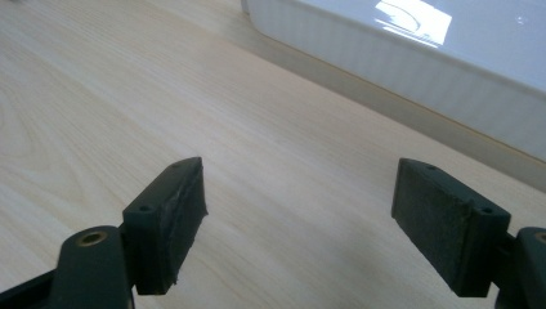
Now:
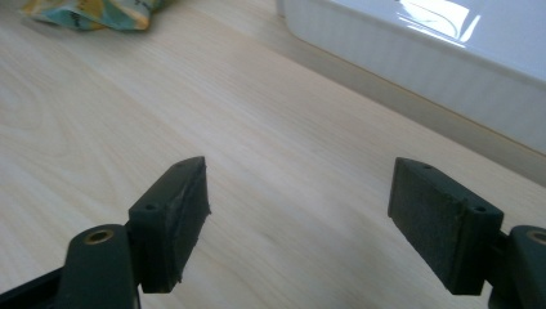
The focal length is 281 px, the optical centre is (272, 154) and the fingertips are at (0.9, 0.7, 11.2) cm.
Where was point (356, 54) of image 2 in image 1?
[334, 55]
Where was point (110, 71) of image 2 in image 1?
[75, 70]
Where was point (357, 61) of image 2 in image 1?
[335, 61]
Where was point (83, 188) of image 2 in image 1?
[49, 188]
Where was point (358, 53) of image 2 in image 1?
[337, 54]
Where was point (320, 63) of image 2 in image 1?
[291, 62]
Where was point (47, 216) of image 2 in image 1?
[12, 218]
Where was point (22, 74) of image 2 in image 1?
out of view
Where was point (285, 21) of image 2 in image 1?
[249, 17]
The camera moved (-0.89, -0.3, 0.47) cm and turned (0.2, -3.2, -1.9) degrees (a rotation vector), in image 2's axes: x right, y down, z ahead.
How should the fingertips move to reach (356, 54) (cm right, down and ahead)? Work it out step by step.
Match in image 1: (334, 55)
Lens distortion: small
Corrected for the turn = (334, 55) rotated by (-0.2, 3.2, 1.9) degrees = (354, 57)
Disparity in y = 57 - 54 = 3 px, too small to triangulate
Depth ≈ 15.7 cm
Right of the camera = (x - centre x) × depth / focal length = (356 - 272) × 15.7 / 281 = 4.7 cm
Down from the camera = (y - centre y) × depth / focal length = (54 - 154) × 15.7 / 281 = -5.6 cm
From the fingertips = (right, down, depth) - fingertips = (4.7, -5.6, 15.7) - (0.9, 0.7, 11.2) = (3.8, -6.3, 4.5) cm
Is that point where the fingertips would close? no
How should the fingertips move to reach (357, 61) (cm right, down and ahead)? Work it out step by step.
Match in image 1: (335, 61)
Lens distortion: small
Corrected for the turn = (335, 61) rotated by (-0.2, 3.2, 1.9) degrees = (355, 63)
Disparity in x = 355 - 357 = -2 px, too small to triangulate
Depth ≈ 16.1 cm
Right of the camera = (x - centre x) × depth / focal length = (357 - 272) × 16.1 / 281 = 4.9 cm
Down from the camera = (y - centre y) × depth / focal length = (61 - 154) × 16.1 / 281 = -5.3 cm
From the fingertips = (right, down, depth) - fingertips = (4.9, -5.3, 16.1) - (0.9, 0.7, 11.2) = (4.0, -6.0, 4.9) cm
Is that point where the fingertips would close? no
